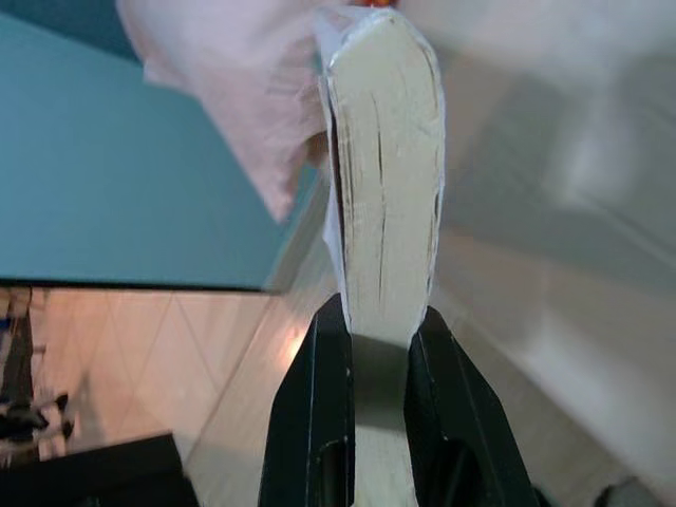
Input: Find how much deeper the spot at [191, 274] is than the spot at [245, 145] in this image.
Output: 59.9 centimeters
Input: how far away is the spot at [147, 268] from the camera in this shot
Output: 93.2 centimeters
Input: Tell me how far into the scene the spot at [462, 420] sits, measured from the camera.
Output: 6.6 centimeters
